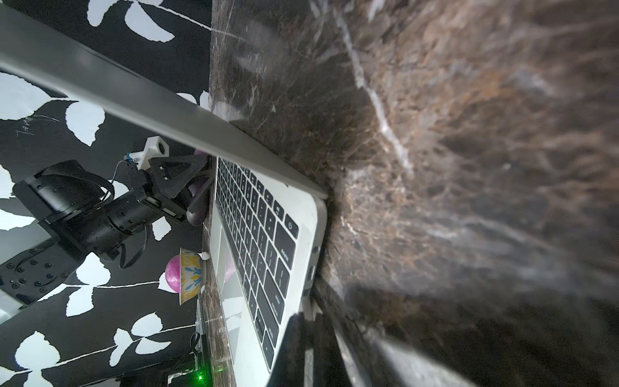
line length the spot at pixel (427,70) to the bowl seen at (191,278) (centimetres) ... 53.7
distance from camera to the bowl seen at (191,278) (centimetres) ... 47.3
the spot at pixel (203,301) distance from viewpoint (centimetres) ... 56.2
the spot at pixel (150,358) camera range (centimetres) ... 68.7
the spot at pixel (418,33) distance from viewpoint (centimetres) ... 6.8
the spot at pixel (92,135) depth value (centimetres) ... 49.1
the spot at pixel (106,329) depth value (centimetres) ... 60.7
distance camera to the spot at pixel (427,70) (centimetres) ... 6.5
